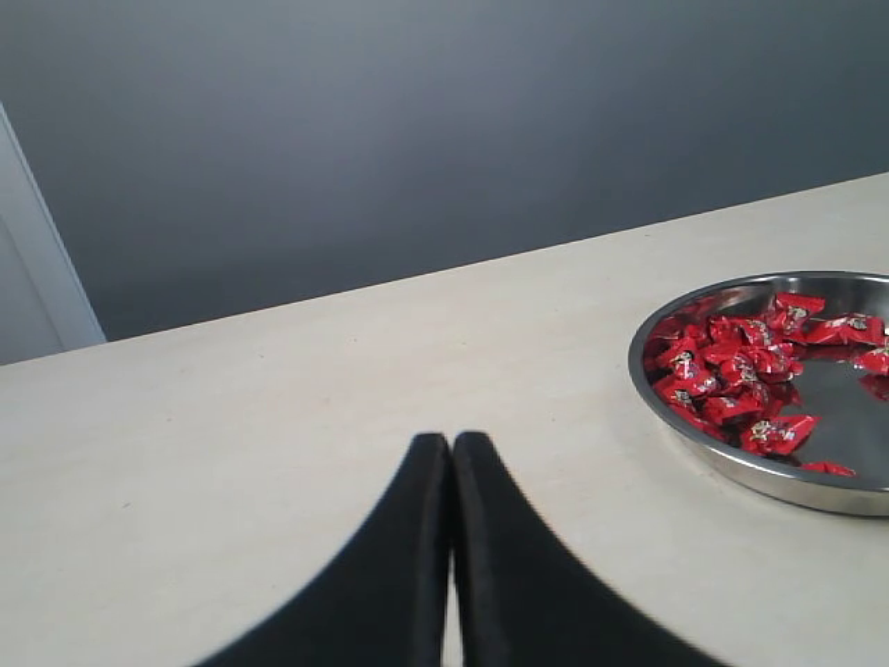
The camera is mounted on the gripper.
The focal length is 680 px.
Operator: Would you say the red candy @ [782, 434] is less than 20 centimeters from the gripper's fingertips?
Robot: No.
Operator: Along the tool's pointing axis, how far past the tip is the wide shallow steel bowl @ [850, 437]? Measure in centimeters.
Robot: Roughly 25.8 centimeters.
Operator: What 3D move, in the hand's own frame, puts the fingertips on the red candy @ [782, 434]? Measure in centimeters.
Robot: 19.8 centimeters right / 14.2 centimeters down / 25.1 centimeters forward.
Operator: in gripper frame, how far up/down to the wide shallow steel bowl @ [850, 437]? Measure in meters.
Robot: 0.148 meters down.
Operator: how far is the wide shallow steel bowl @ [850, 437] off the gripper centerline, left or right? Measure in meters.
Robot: 0.243 meters right.
